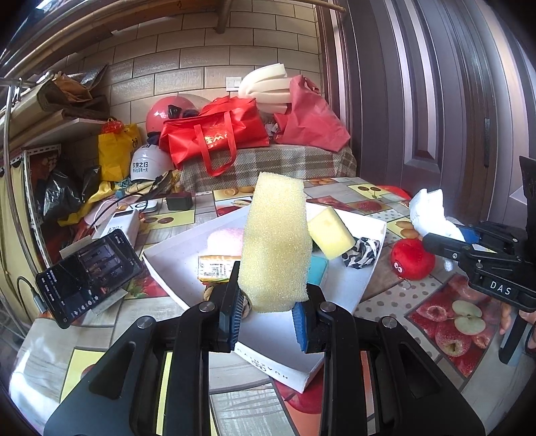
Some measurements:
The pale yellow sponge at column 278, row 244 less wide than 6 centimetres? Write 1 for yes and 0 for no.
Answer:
1
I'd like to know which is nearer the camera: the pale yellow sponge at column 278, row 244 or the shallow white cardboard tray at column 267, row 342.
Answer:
The pale yellow sponge.
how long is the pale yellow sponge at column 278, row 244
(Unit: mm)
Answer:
62 millimetres.
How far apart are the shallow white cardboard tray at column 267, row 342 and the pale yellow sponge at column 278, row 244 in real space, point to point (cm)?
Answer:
13.9 centimetres.
